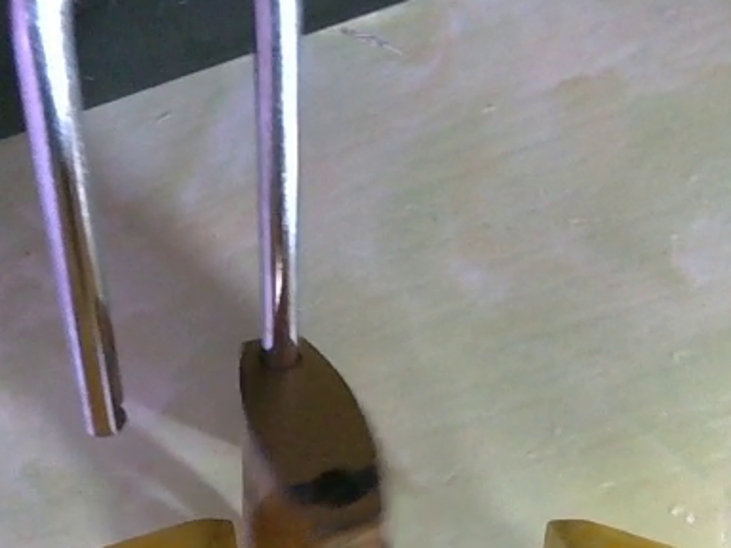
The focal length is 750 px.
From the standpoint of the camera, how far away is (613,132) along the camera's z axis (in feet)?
0.324

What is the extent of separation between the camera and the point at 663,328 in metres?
0.098

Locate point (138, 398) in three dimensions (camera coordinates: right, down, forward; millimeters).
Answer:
(-34, 19, 113)

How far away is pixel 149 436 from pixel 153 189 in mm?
37

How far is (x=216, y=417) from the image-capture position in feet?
0.363

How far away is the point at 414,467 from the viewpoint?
10.4 cm

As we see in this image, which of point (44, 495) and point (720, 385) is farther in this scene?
point (44, 495)

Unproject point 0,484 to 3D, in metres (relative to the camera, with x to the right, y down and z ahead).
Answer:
(-0.057, 0.033, 0.118)

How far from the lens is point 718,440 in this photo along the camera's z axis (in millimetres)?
96

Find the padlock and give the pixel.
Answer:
[313, 488]

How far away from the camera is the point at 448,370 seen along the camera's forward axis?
103 mm

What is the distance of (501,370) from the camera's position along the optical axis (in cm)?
10.2

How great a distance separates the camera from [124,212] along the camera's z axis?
11.4cm

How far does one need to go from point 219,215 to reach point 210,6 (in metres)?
0.029
